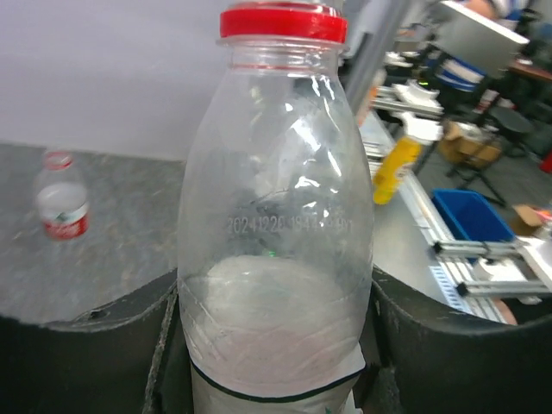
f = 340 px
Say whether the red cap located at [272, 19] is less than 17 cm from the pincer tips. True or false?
true
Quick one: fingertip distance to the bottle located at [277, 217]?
roughly 77 mm
